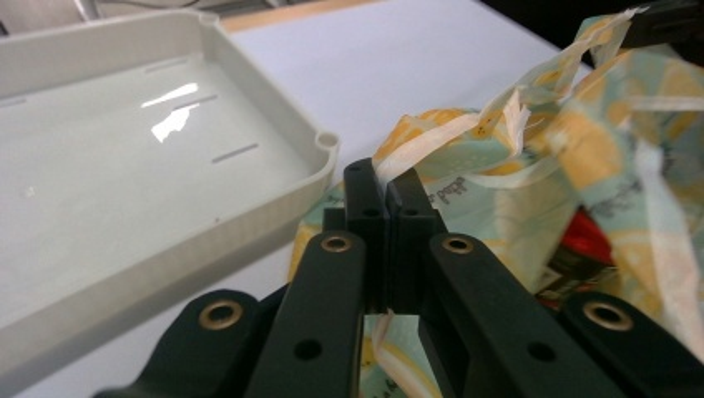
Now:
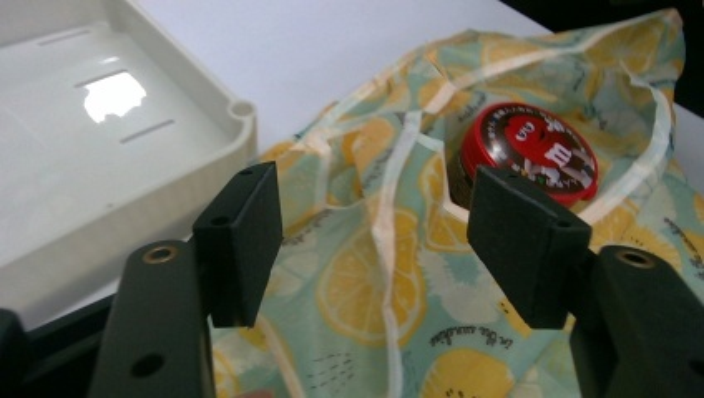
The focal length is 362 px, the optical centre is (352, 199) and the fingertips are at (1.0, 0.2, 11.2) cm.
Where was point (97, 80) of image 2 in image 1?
[192, 104]
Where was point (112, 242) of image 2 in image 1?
[210, 252]
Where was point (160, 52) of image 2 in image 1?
[249, 83]
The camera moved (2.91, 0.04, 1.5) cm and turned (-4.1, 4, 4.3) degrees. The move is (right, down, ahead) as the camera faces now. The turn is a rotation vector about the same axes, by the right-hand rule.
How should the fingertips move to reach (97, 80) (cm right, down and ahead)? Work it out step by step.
Same point in image 1: (192, 104)
Lens distortion: small
Without the rotation = (192, 104) rotated by (4.1, -4, -4.3) degrees = (149, 86)
Parallax in x = 149 - 97 = 52 px
Pixels from centre = 149 - 352 = -203 px
Depth = (focal length * move right - pixels from centre * move ahead) / parallax = (362 * 2.91 - (-203) * 1.5) / 52 = (1053.42 - (-304.5)) / 52 = 1357.92 / 52 = 26.1 cm
Right of the camera: about -18.6 cm
Down from the camera: about -8.7 cm
Offset = (right, down, depth) - fingertips = (-18.6, -8.7, 26.1) - (1.0, 0.2, 11.2) = (-19.6, -8.9, 14.9) cm
Would closing now pinch that exact spot? no
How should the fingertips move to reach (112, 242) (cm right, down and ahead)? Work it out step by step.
Same point in image 1: (210, 252)
Lens distortion: small
Without the rotation = (210, 252) rotated by (4.1, -4, -4.3) degrees = (185, 239)
Parallax in x = 185 - 112 = 73 px
Pixels from centre = 185 - 352 = -167 px
Depth = (focal length * move right - pixels from centre * move ahead) / parallax = (362 * 2.91 - (-167) * 1.5) / 73 = (1053.42 - (-250.5)) / 73 = 1303.92 / 73 = 17.9 cm
Right of the camera = (x - centre x) * depth / focal length = (112 - 352) * 17.9 / 362 = -11.9 cm
Down from the camera = (y - centre y) * depth / focal length = (242 - 199) * 17.9 / 362 = 2.1 cm
Offset = (right, down, depth) - fingertips = (-11.9, 2.1, 17.9) - (1.0, 0.2, 11.2) = (-12.9, 1.9, 6.7) cm
Would closing now pinch that exact spot? no
